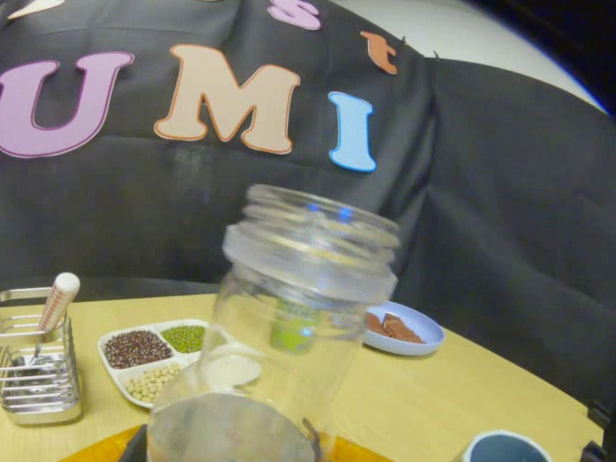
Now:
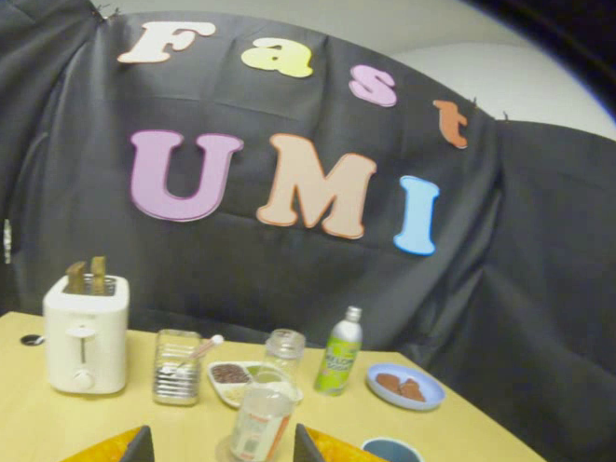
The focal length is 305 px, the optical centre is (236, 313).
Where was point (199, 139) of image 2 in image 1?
[80, 61]
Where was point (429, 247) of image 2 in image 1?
[370, 163]
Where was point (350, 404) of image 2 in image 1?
[330, 360]
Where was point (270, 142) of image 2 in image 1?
[170, 52]
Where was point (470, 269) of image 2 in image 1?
[414, 189]
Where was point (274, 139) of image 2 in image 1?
[175, 49]
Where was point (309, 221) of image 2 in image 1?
[224, 134]
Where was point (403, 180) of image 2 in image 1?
[331, 95]
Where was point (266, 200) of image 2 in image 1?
[165, 112]
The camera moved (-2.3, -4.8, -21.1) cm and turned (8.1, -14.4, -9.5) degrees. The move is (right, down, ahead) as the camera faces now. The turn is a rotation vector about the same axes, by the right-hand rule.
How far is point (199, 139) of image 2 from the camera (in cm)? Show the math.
In image 1: (80, 61)
Lens distortion: too large to triangulate
Estimated depth ≈ 66.6 cm
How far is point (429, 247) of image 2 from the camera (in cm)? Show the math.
In image 1: (370, 163)
Lens distortion: too large to triangulate
Estimated depth ≈ 86.5 cm
